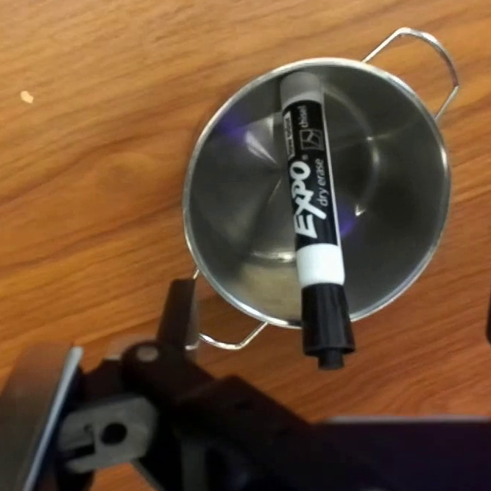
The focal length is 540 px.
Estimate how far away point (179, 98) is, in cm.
23.6
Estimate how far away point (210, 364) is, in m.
0.273
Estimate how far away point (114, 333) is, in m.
0.262
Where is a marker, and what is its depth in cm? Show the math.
Location: (325, 311)
Opposite edges: (294, 223), (335, 218)
Span in the image = sqrt((335 - 294)**2 + (223 - 218)**2) = 41 px
Physical span ~ 1.4 cm
Depth = focal length * physical span / span in the image = 540 * 1.4 / 41 = 18.4 cm
